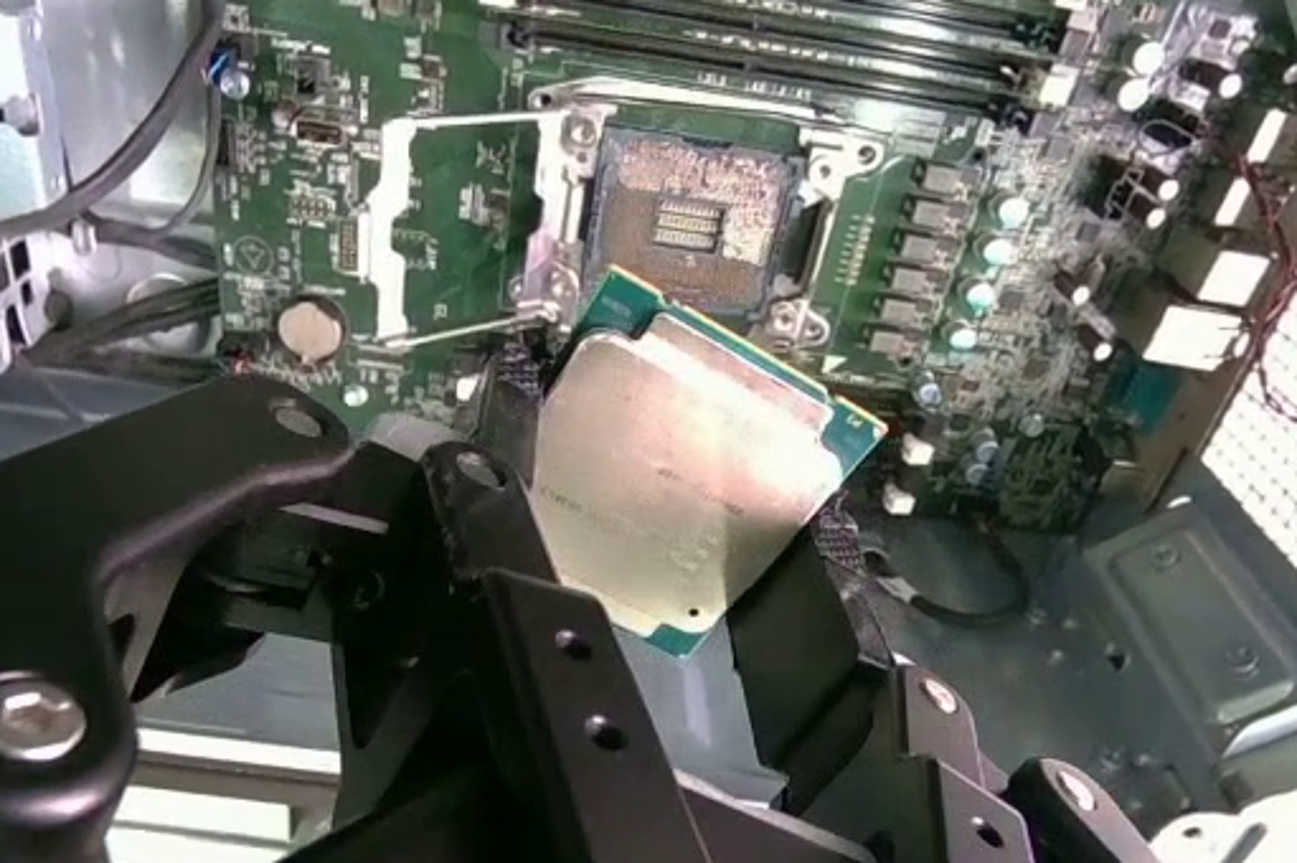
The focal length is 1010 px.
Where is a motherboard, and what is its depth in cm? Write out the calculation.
Location: (927, 166)
Edges: (219, 233), (1227, 233)
Size in pixels = 1227 − 219 = 1008 px
Real size ≈ 29.7 cm
Distance = focal length × real size / size in pixels = 1010 × 29.7 / 1008 = 29.8 cm
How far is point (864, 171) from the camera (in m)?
0.291
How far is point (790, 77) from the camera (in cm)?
27.7
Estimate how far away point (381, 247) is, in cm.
25.9
